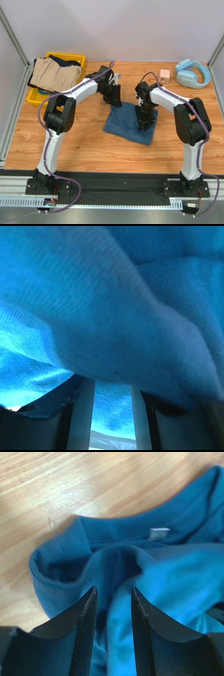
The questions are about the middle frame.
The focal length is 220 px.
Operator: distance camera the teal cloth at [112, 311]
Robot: about 8.7 centimeters
